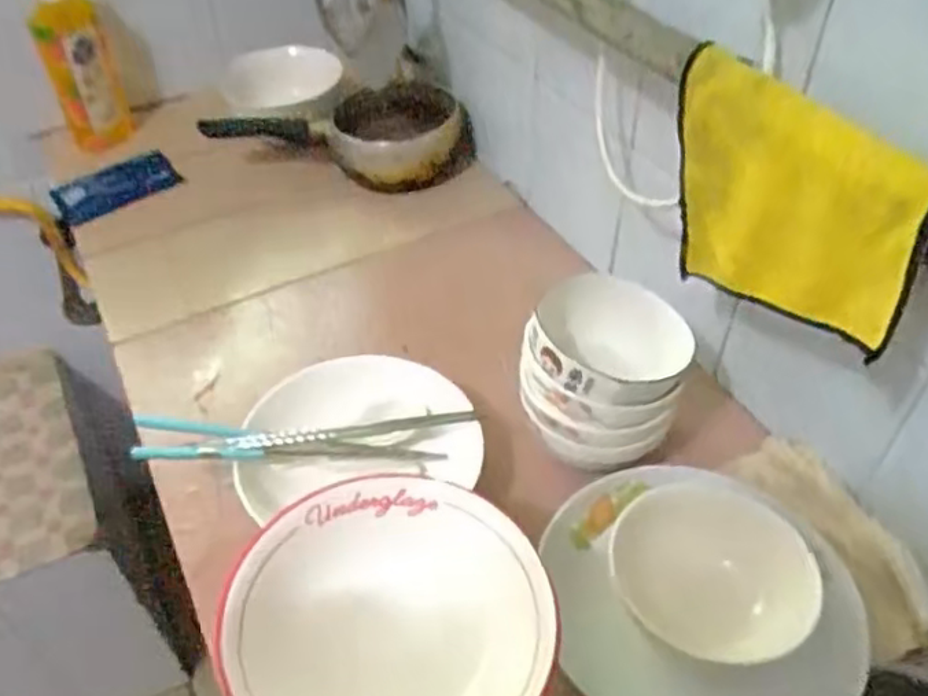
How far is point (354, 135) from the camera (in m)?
0.88
